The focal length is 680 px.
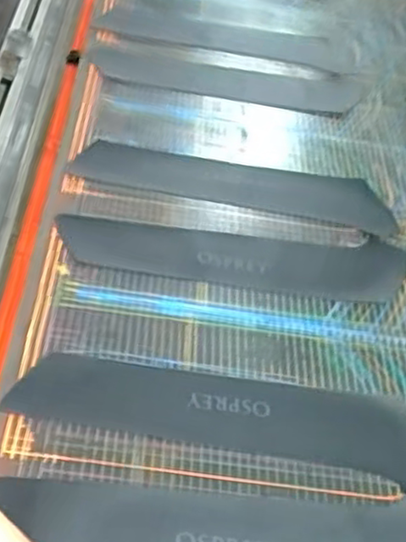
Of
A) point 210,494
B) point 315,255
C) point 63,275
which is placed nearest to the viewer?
point 210,494

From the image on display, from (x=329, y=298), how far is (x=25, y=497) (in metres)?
0.45

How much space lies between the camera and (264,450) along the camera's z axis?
0.73 metres

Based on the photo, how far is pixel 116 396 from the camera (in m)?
0.74

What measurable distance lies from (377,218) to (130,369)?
45.6 cm

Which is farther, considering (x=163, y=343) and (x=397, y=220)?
(x=397, y=220)

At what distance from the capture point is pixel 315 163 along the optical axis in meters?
1.08

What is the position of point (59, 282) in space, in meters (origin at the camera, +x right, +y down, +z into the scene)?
(-0.181, 0.015, 0.846)

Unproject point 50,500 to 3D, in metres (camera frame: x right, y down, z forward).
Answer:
(-0.150, 0.225, 0.649)

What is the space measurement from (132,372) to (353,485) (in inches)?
10.53

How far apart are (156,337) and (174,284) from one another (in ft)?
0.29

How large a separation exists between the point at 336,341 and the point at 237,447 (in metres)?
0.20

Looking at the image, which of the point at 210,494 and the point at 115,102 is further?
the point at 115,102

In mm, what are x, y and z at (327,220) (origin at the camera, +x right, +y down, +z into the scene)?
(177, -71, 987)

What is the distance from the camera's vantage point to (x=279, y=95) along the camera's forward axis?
45.84 inches

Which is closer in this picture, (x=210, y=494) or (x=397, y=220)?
(x=210, y=494)

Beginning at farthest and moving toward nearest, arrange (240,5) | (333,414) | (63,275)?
(240,5), (63,275), (333,414)

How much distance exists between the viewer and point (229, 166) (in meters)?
1.05

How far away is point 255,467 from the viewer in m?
0.71

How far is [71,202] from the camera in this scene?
95.8 cm

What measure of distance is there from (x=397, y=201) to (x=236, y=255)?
29.4 cm

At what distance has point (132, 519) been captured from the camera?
651 mm

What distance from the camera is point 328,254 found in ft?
3.13
